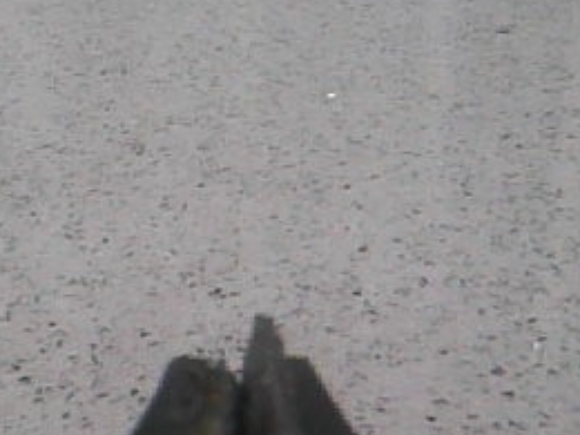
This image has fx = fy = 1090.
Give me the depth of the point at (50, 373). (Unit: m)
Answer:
Close to 0.232 metres.
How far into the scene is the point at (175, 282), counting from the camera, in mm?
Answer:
It's 262 millimetres away.
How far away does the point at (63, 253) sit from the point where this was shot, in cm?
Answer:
Maybe 27.3 centimetres.
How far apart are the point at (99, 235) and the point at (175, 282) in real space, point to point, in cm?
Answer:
Roughly 3.0 centimetres in a straight line.
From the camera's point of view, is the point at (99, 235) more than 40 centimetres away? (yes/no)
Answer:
no
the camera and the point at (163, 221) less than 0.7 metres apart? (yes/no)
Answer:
yes
